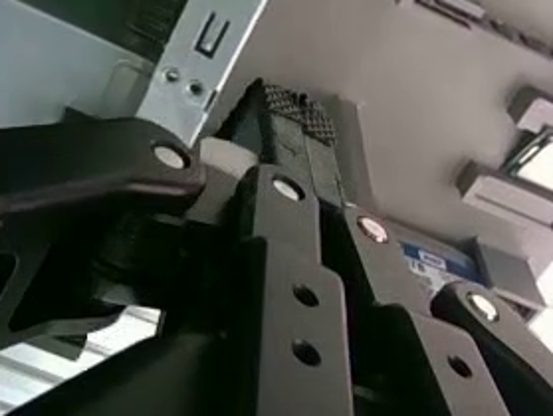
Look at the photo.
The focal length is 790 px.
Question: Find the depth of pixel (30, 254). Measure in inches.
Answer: 3.9 in or so.

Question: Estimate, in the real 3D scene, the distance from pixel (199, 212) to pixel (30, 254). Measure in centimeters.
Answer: My estimate is 2.9 cm.

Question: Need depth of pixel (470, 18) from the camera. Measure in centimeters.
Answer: About 34.0 cm.

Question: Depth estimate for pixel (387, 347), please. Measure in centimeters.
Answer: It's 10.6 cm away.

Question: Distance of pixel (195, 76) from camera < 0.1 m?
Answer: no

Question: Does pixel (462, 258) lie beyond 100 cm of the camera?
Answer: no

